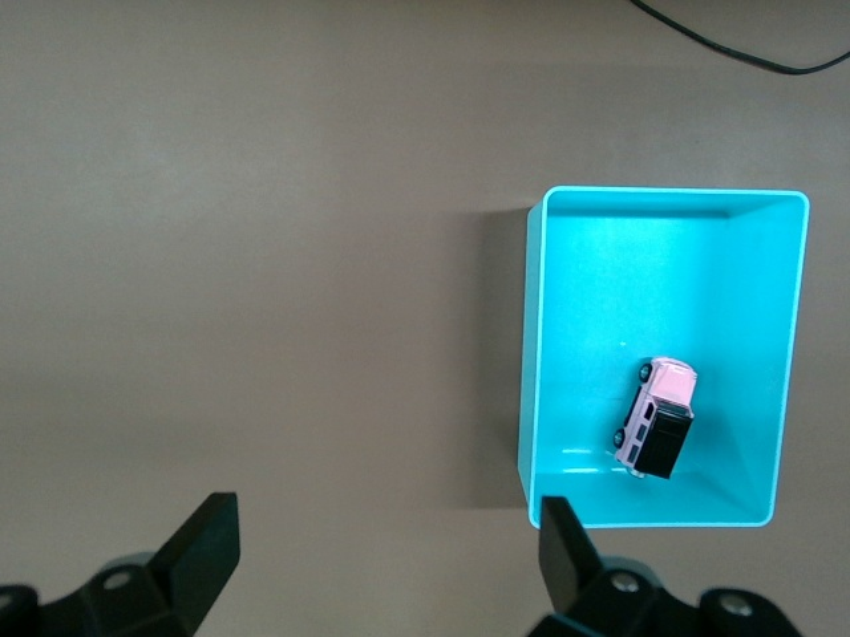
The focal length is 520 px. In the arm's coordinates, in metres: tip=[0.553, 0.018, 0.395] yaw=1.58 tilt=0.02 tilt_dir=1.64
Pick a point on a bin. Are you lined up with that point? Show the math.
Bin: pixel (530, 360)
Spot straight below the gripper: (407, 333)
Error right in the picture ≈ 0.121 m
Error up in the picture ≈ -0.019 m
Picture right, in the arm's axes = (cos(yaw), sin(yaw)) = (cos(1.58), sin(1.58)) = (-0.009, 1.000)
Picture up, in the arm's axes = (-sin(yaw), cos(yaw)) = (-1.000, -0.009)
Move = error right * picture right + error up * picture up = 0.121 * (-0.009, 1.000) + (-0.019) * (-1.000, -0.009) = (0.018, 0.121) m
New position = tip + move = (0.553, 0.018) + (0.018, 0.121) = (0.571, 0.139) m
Length of the move = sqrt(0.018^2 + 0.121^2) = 0.122 m
Lined up (within 0.02 m)? 0.122 >= 0.02, so no
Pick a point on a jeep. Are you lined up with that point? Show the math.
Jeep: pixel (655, 413)
Spot straight below the gripper: (407, 333)
Error right in the picture ≈ 0.256 m
Error up in the picture ≈ -0.082 m
Picture right, in the arm's axes = (cos(yaw), sin(yaw)) = (cos(1.58), sin(1.58)) = (-0.009, 1.000)
Picture up, in the arm's axes = (-sin(yaw), cos(yaw)) = (-1.000, -0.009)
Move = error right * picture right + error up * picture up = 0.256 * (-0.009, 1.000) + (-0.082) * (-1.000, -0.009) = (0.080, 0.257) m
New position = tip + move = (0.553, 0.018) + (0.080, 0.257) = (0.633, 0.275) m
Length of the move = sqrt(0.080^2 + 0.257^2) = 0.269 m
Lined up (within 0.02 m)? 0.269 >= 0.02, so no
